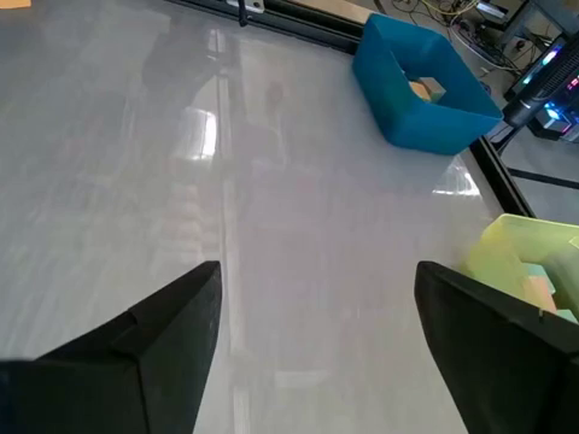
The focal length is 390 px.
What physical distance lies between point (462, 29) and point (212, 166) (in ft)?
13.30

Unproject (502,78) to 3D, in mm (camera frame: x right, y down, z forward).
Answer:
(1722, -1118, 3225)

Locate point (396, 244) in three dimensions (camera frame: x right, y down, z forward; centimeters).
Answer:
(9.6, 2.5, 35.9)

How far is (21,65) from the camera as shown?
0.33 metres

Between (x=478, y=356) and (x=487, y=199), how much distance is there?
0.43 m

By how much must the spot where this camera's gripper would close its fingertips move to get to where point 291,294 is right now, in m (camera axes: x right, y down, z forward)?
(-0.005, 0.038, 0.177)

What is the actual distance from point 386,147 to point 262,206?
0.635 feet

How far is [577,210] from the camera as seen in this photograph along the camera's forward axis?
237.1cm

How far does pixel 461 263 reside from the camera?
36.2 cm

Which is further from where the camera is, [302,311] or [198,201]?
[198,201]

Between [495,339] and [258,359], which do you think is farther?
[258,359]

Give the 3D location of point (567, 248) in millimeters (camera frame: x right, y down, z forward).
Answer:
(258, 30, 372)

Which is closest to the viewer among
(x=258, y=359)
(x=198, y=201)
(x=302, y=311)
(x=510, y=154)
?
(x=258, y=359)

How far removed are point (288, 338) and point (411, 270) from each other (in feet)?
0.45

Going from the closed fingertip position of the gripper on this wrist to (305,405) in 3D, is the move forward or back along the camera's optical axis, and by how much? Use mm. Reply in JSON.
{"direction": "forward", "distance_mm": 132}

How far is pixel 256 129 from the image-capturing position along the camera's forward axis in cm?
38.9

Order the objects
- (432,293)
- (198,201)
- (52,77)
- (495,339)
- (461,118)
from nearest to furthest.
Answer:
(495,339)
(432,293)
(198,201)
(52,77)
(461,118)

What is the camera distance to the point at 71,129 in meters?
0.31

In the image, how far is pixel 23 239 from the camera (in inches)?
9.45

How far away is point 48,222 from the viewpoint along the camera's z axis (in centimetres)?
25.3

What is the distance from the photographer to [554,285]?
384 millimetres

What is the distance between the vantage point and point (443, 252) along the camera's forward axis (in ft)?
1.23

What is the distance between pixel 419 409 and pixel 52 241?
0.27 m

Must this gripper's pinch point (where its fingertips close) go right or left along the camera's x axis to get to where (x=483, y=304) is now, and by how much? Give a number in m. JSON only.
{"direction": "right", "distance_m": 0.032}

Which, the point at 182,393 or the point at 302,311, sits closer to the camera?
the point at 182,393

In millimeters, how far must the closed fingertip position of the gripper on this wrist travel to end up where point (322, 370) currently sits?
172

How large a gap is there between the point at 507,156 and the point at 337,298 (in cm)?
258.4
